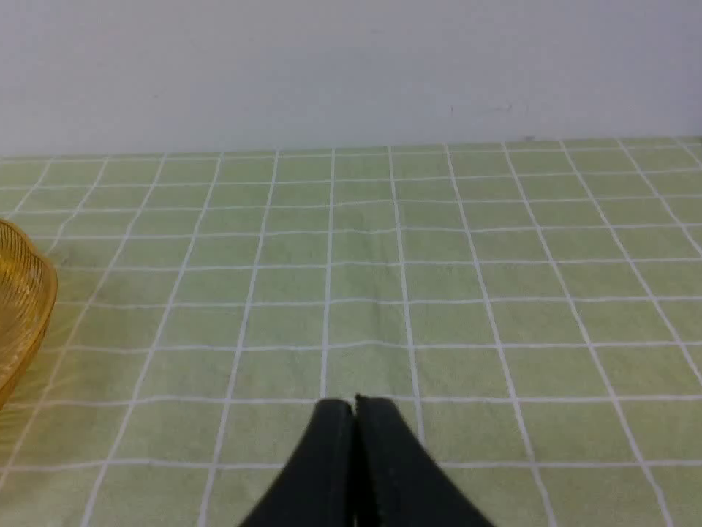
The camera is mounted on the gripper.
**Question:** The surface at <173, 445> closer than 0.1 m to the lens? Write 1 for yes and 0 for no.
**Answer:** 0

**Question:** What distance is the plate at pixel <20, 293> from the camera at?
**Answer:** 38.2 cm.

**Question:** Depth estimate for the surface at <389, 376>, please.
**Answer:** 34.2 cm.

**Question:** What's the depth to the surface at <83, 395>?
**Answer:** 33.3 cm.

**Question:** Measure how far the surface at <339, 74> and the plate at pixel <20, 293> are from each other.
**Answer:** 28.9 cm.

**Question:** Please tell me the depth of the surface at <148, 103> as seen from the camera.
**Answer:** 54.2 cm.

